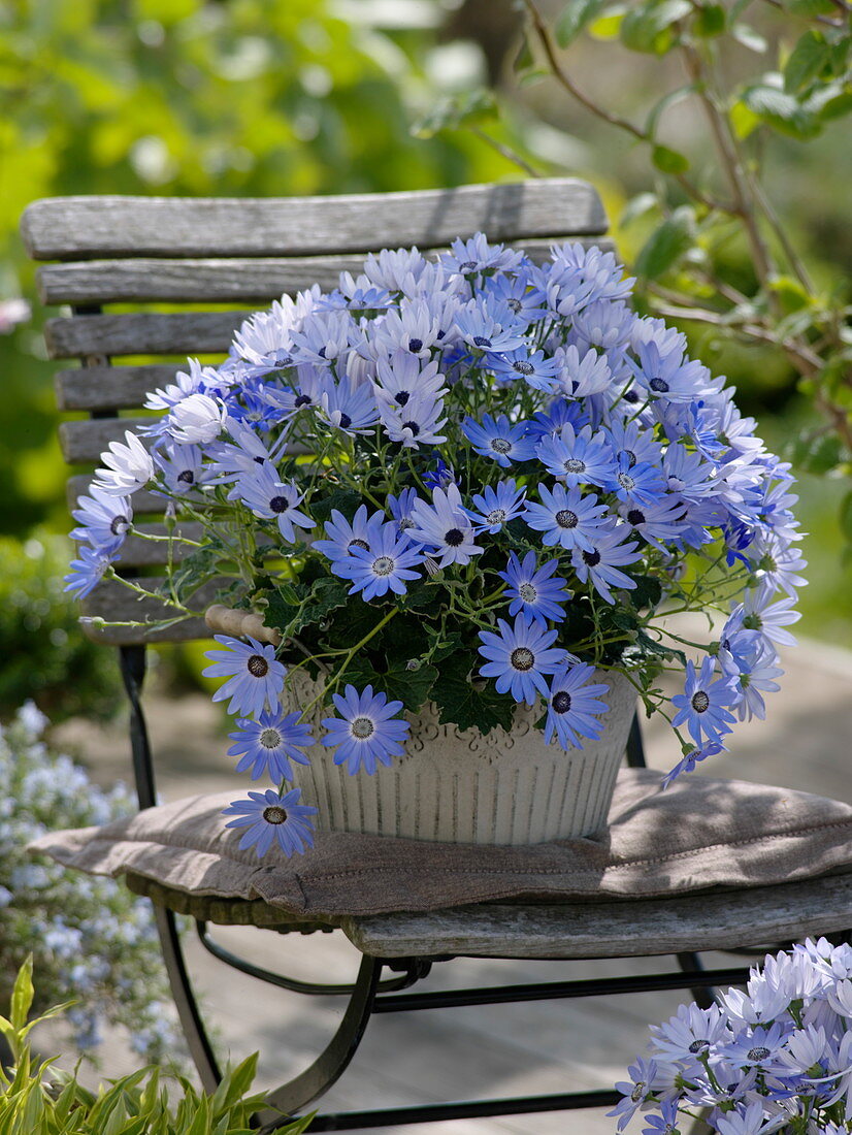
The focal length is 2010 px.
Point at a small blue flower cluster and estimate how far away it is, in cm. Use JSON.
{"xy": [469, 507], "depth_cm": 117.3}
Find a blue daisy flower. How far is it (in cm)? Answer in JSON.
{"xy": [272, 821], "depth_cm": 115.4}
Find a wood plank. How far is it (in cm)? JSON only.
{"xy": [306, 219], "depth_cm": 163.9}
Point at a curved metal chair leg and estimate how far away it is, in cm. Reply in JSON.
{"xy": [186, 1000], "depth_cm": 141.2}
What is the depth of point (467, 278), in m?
1.257
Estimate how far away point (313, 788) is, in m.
1.243
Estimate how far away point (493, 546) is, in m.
1.173
